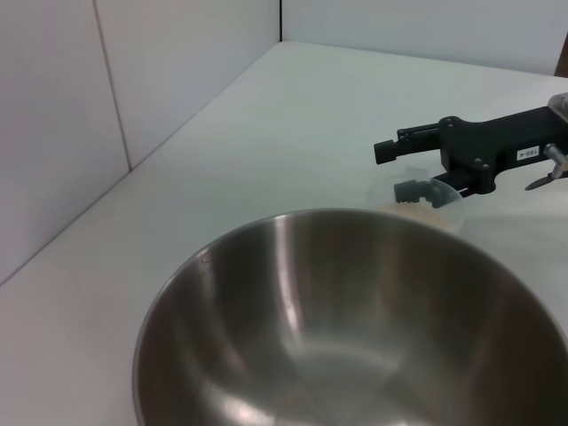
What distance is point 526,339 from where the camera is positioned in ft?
1.043

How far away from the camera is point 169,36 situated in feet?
1.895

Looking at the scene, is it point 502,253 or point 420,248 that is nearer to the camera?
point 420,248

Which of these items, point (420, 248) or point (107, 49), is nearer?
point (420, 248)

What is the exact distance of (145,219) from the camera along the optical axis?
1.663 feet

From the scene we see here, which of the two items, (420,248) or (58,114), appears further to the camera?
(58,114)

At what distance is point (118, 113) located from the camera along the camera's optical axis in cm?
53.0

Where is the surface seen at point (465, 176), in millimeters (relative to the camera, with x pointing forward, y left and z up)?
(425, -146, 31)

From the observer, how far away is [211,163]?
0.580m

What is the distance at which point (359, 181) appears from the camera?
0.550 metres

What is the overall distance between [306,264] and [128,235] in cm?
18.6

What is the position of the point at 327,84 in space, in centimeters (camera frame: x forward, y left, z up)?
(72.7, -6.6, 17.5)

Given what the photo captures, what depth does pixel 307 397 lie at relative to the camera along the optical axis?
355 millimetres

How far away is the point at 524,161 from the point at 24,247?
16.24 inches

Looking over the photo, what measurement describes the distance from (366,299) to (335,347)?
0.137ft

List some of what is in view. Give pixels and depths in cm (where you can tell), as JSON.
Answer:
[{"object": "cup", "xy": [428, 200]}, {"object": "bowl", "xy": [355, 329], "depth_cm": 39.2}]

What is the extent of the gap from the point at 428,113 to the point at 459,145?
245mm

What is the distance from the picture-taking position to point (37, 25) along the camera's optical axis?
0.417 meters
